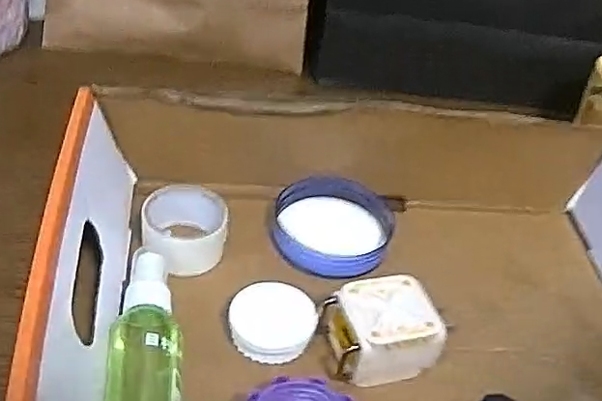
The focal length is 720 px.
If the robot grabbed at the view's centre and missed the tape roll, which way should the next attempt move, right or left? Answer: Left
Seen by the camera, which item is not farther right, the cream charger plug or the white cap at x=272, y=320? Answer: The white cap
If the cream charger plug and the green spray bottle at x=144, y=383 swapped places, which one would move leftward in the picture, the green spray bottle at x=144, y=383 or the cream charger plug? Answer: The cream charger plug
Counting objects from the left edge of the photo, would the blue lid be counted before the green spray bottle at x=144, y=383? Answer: No
